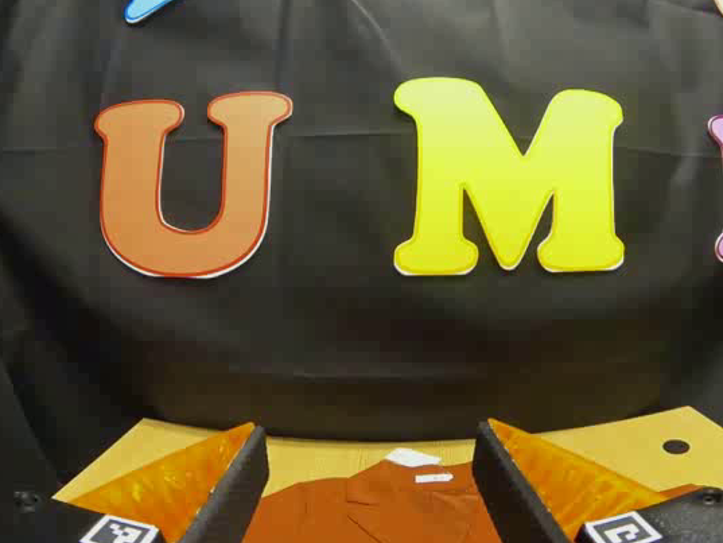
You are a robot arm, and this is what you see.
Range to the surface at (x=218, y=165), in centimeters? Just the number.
56.9
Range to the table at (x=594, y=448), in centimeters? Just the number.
59.8
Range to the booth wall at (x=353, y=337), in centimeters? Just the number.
59.6
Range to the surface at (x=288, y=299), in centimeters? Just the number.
58.7
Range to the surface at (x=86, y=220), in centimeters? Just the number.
57.7
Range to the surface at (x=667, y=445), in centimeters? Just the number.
55.6
